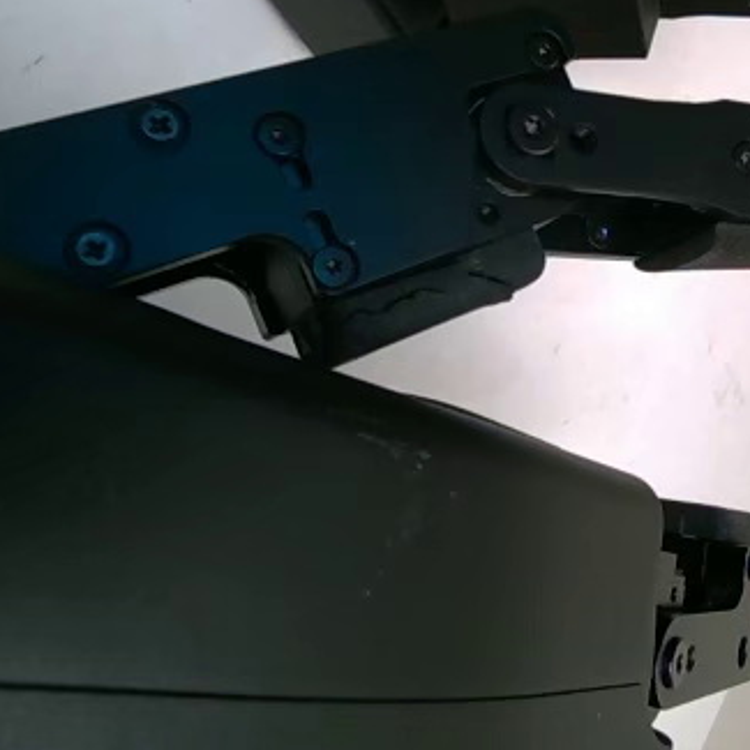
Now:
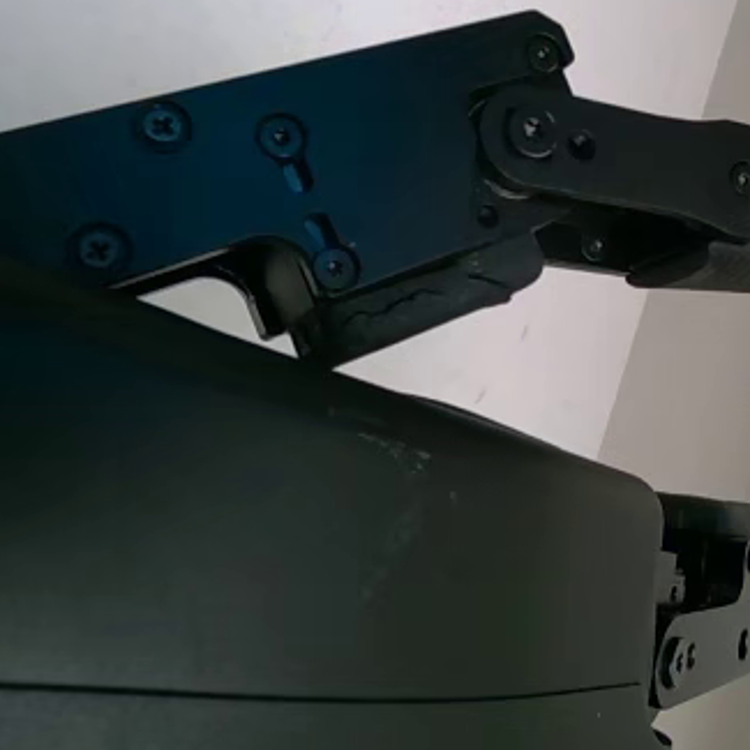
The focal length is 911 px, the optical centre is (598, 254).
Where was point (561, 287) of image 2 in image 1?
hidden
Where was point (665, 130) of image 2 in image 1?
on the gripper
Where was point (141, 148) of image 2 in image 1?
on the gripper
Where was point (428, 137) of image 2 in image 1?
on the gripper
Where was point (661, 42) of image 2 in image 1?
out of view
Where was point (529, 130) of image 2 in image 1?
on the gripper
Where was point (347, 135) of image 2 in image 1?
on the gripper
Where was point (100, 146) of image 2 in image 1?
on the gripper
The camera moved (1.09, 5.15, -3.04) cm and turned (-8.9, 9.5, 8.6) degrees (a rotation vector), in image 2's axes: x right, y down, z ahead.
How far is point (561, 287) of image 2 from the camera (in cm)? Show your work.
Match in image 1: hidden, so can't triangulate
Depth ~ 56.6 cm
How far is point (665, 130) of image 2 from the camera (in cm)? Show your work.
Match in image 1: it moves with the camera, so can't triangulate
Depth ~ 9.5 cm
